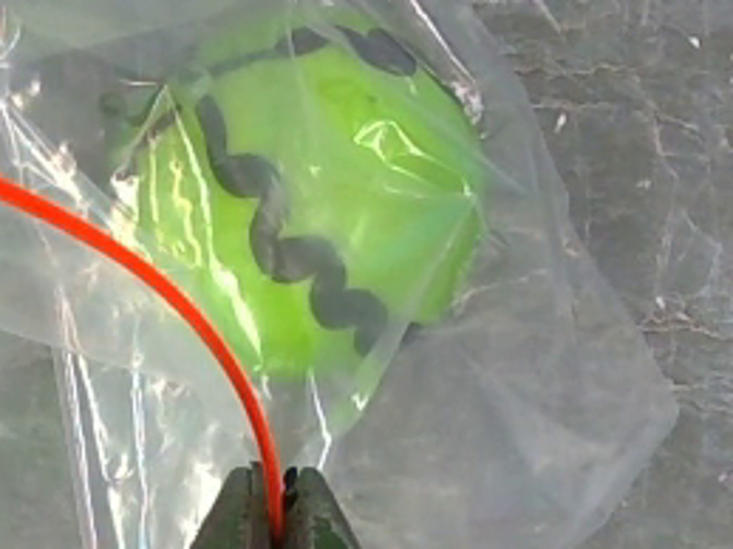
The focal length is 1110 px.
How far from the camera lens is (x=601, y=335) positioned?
0.315 meters

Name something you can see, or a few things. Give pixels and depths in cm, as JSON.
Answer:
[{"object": "bright green striped fruit", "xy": [309, 199], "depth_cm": 28.7}]

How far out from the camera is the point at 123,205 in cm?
28.2

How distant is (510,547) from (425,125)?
119 millimetres

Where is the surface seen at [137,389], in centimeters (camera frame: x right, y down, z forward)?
(-6.0, 3.0, 28.3)

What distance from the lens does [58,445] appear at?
28.1cm

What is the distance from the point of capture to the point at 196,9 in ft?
0.944

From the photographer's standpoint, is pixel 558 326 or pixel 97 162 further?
pixel 558 326

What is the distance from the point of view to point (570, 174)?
313 millimetres

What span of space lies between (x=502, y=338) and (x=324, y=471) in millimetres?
62

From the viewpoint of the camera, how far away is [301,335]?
0.288 metres

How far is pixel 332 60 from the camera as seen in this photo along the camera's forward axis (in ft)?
0.957

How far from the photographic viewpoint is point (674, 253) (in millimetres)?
320

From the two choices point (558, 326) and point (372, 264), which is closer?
point (372, 264)

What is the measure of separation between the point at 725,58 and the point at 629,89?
30 mm

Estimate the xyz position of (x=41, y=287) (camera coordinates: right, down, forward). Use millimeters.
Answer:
(-84, 3, 280)

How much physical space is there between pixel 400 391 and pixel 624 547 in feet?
0.266

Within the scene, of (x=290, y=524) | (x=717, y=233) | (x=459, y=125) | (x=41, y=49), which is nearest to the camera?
(x=290, y=524)
